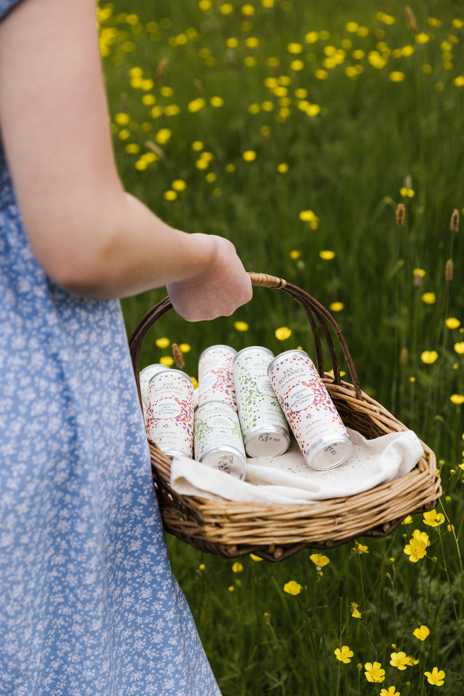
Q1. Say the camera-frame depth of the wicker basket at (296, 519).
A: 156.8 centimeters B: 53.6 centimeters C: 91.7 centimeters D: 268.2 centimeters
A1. C

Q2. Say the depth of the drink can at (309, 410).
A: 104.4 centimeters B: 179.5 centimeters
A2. A

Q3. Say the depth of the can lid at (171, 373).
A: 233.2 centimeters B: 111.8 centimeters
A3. B

